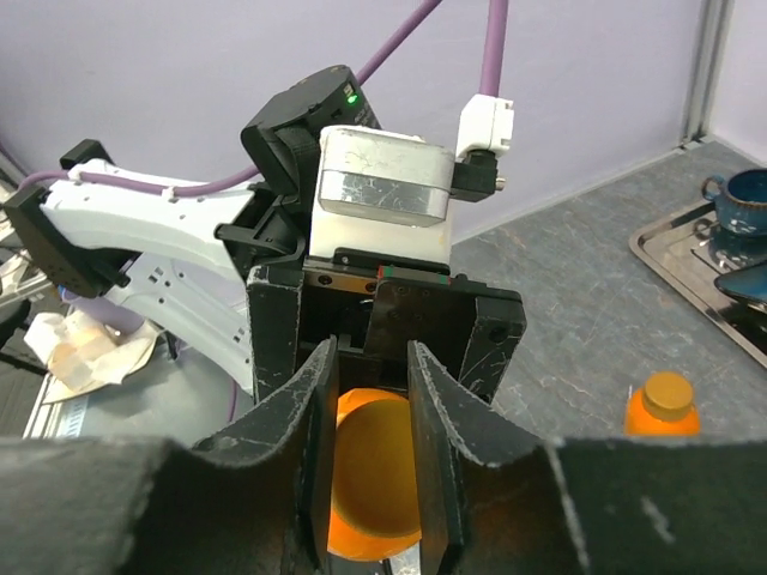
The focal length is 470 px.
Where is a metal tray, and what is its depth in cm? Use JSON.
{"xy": [686, 246], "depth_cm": 65.8}
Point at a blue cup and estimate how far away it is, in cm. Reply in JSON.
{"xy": [738, 198], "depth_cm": 64.1}
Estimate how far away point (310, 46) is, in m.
0.620
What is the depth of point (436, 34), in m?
0.646
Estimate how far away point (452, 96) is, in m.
0.710
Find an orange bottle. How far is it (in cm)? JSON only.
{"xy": [662, 410], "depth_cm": 41.8}
